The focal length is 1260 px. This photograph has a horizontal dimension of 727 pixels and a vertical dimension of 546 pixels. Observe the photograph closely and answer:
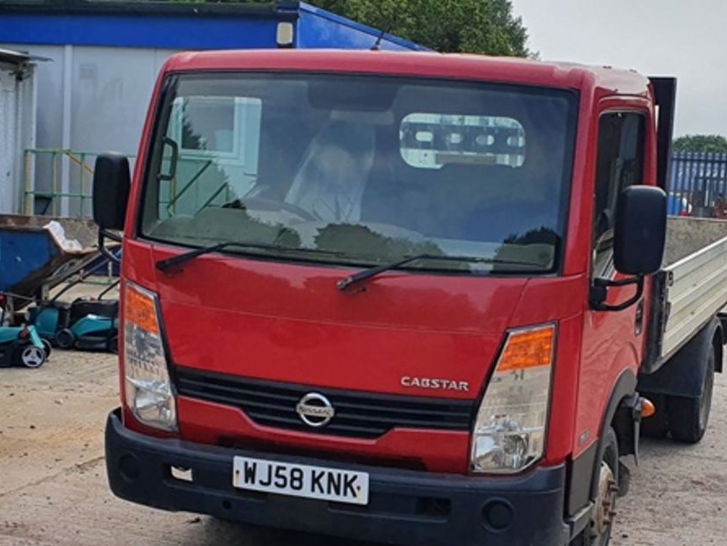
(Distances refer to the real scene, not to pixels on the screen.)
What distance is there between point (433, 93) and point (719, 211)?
2297 centimetres

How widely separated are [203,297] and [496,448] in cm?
132

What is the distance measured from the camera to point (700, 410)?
8475mm

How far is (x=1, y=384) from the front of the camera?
384 inches

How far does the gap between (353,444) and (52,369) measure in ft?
20.3

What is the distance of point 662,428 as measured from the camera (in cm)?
856

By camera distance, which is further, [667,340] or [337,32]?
[337,32]

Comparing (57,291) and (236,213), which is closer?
(236,213)

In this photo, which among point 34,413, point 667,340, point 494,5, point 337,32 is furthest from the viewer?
point 494,5

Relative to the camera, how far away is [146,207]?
5.49 meters

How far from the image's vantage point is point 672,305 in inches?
261

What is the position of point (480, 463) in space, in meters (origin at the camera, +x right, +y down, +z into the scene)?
(0.45, 0.73, 4.79)

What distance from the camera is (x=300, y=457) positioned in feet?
16.2

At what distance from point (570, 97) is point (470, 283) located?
919 millimetres

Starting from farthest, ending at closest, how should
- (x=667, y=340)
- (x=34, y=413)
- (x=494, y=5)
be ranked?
(x=494, y=5) > (x=34, y=413) > (x=667, y=340)

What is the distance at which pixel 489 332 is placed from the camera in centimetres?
473

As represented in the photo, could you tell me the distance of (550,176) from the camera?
16.4ft

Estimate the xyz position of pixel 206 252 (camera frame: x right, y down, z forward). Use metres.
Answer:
(-0.63, -0.08, 5.13)

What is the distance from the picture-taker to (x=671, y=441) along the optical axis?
336 inches

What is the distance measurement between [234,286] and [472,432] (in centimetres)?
110

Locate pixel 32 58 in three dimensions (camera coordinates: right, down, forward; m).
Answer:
(-4.31, -2.79, 16.84)

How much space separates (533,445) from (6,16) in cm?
1411

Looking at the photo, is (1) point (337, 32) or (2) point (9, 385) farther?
(1) point (337, 32)
